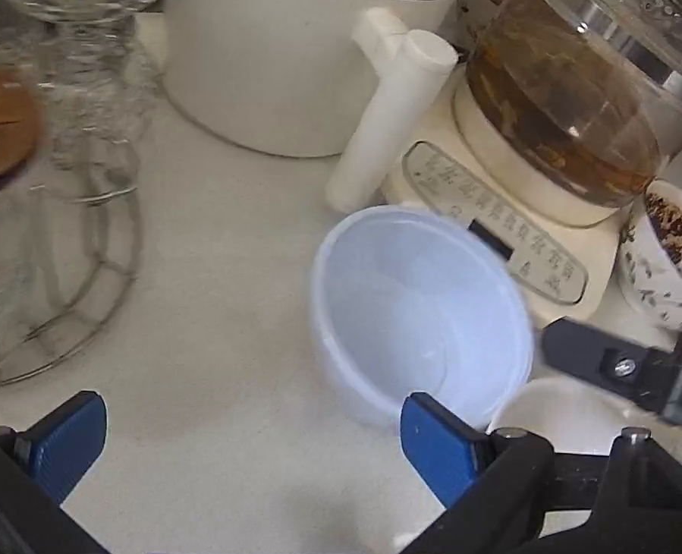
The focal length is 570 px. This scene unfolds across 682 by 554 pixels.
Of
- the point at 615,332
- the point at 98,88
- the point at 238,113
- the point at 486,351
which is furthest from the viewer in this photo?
the point at 615,332

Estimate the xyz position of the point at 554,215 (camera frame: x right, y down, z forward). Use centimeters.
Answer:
(14.0, -3.9, 35.1)

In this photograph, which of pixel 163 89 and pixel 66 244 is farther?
pixel 163 89

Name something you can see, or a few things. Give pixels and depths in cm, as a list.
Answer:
- pale blue plastic bowl (416, 316): 31.7 cm
- white bowl (568, 419): 27.4 cm
- white pot (303, 20): 25.7 cm

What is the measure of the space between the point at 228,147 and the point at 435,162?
0.127 m

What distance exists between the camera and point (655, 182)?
15.82 inches

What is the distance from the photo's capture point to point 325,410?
0.875ft

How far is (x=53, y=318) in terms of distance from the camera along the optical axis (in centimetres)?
23.3

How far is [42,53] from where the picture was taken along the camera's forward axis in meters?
0.187

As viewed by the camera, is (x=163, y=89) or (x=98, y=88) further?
(x=163, y=89)

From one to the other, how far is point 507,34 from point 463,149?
0.266 feet

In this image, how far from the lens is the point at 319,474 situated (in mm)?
248

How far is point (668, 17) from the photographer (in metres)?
0.243

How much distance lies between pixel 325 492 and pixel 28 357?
14.7 centimetres

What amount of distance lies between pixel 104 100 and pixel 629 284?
36.7 cm

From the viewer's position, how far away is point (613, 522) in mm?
68

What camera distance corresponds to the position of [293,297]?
29.5 centimetres

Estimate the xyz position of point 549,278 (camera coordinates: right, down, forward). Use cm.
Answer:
(12.6, 0.1, 32.5)
